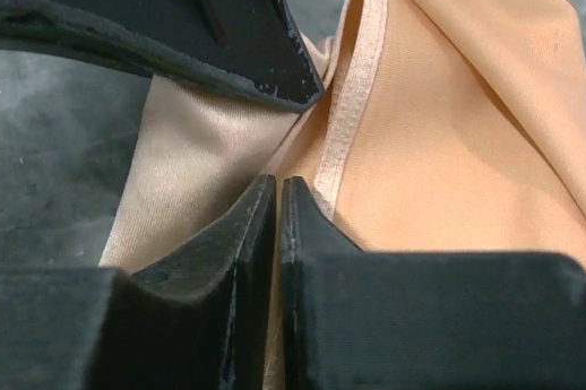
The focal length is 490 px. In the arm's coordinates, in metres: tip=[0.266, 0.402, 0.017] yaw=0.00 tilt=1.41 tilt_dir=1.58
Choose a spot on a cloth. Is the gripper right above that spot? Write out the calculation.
Cloth: pixel (445, 152)
Spot straight below the gripper: (282, 199)
Offset right in the picture ≈ 0.051 m
Offset up in the picture ≈ 0.013 m
Picture right, in the arm's axes = (cos(yaw), sin(yaw)) = (cos(0.00), sin(0.00)) = (1.000, 0.000)
Picture up, in the arm's axes = (-sin(yaw), cos(yaw)) = (0.000, 1.000)
Move = offset right · picture right + offset up · picture up = 0.051 · (1.000, 0.000) + 0.013 · (0.000, 1.000) = (0.051, 0.013) m
Goal = tip + move = (0.266, 0.402) + (0.051, 0.013) = (0.317, 0.415) m
Distance to move = √(0.051² + 0.013²) = 0.053 m
Lined up (within 0.02 m)? 0.053 ≥ 0.02, so no
